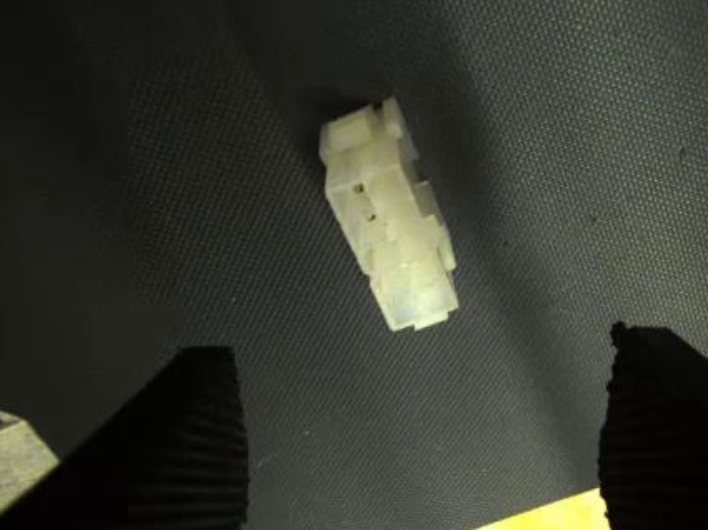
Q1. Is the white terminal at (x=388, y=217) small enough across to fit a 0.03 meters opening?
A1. Yep

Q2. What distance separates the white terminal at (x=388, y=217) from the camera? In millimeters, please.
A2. The distance between the lens and the white terminal at (x=388, y=217) is 157 millimeters.

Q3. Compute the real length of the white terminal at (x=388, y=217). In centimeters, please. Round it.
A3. The longest side of the white terminal at (x=388, y=217) is approximately 4 centimeters.

